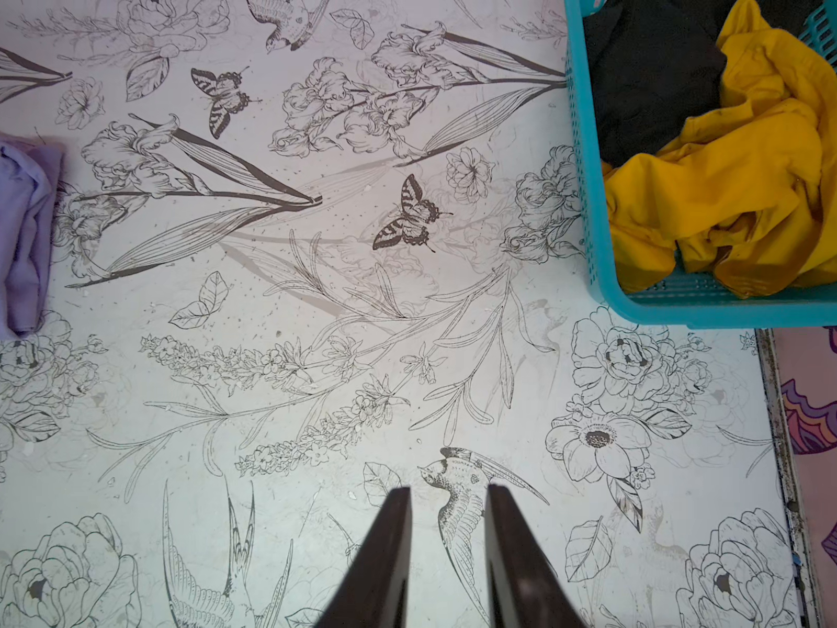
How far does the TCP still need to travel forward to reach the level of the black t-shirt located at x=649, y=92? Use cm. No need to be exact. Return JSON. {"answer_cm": 30}
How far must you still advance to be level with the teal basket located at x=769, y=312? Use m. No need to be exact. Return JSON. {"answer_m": 0.17}
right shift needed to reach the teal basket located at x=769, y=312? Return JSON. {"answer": true}
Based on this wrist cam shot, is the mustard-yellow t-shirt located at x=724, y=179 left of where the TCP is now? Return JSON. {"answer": false}
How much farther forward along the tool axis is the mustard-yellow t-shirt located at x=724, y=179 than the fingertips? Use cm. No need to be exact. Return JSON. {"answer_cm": 23}
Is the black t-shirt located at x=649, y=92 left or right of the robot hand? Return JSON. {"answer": "right"}
